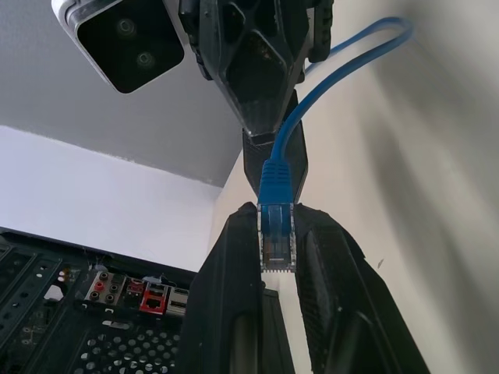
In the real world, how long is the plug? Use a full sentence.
Taking its longest dimension, the plug measures about 3.6 centimetres.
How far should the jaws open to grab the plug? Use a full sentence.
The plug measures 1.0 centimetres across.
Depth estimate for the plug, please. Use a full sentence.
The camera is separated from the plug by 9.1 centimetres.
